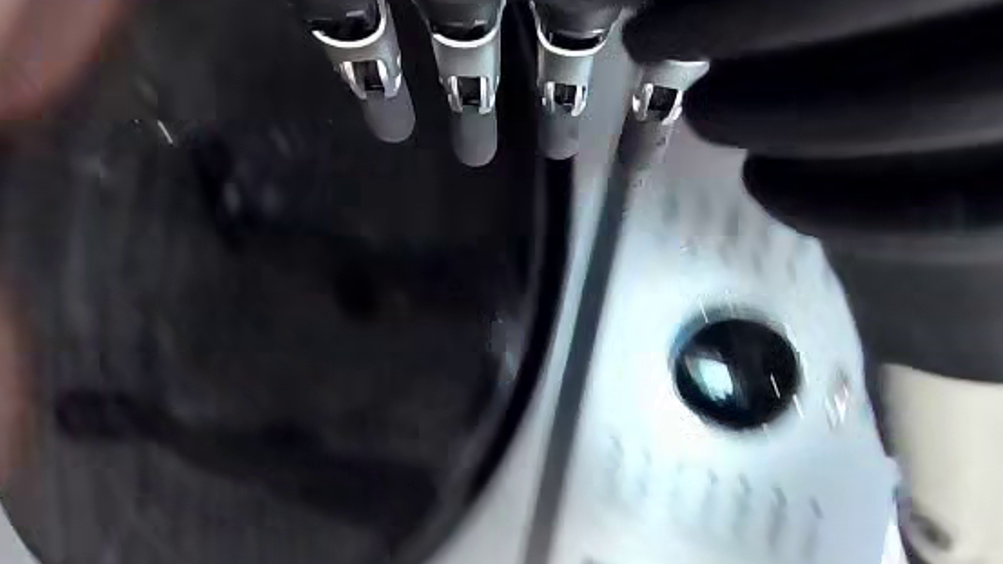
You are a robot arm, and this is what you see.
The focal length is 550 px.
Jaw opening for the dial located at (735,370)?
About 4.3 centimetres.
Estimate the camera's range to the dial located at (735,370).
About 19.5 centimetres.
